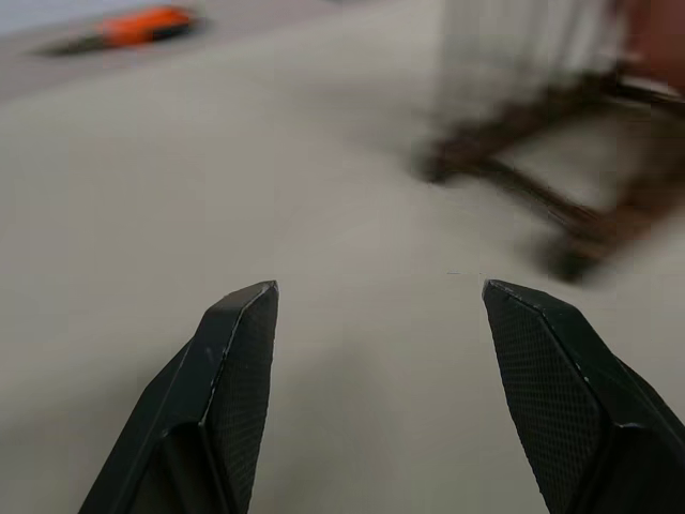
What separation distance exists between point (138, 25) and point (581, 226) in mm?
463

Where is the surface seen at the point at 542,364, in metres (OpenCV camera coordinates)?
(0.035, 0.019, 0.075)

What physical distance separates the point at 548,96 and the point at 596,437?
289mm

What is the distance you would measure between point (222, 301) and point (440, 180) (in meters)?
0.192

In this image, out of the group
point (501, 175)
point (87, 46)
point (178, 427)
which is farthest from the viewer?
point (87, 46)

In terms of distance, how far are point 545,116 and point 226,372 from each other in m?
0.288

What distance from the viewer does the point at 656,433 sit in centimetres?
5.6

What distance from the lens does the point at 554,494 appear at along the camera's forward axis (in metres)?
0.070

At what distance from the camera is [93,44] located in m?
0.435

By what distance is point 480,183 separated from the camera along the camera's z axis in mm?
246

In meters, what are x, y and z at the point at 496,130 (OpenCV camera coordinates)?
(0.096, -0.081, 0.264)

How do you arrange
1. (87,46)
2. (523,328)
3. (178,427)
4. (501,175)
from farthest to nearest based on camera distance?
1. (87,46)
2. (501,175)
3. (523,328)
4. (178,427)

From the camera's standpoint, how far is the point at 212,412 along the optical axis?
0.060 m

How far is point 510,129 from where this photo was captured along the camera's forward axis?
268mm

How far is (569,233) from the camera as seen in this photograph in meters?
0.199

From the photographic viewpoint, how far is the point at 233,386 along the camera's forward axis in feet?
0.222

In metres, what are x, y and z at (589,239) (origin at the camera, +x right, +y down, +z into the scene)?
(0.112, -0.009, 0.190)

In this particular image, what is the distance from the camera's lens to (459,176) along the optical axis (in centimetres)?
25.2

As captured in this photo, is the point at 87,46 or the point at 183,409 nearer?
the point at 183,409

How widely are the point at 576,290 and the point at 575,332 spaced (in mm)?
128

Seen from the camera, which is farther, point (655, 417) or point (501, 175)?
point (501, 175)

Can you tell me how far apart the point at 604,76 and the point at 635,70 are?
1.9cm

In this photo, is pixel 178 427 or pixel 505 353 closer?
pixel 178 427
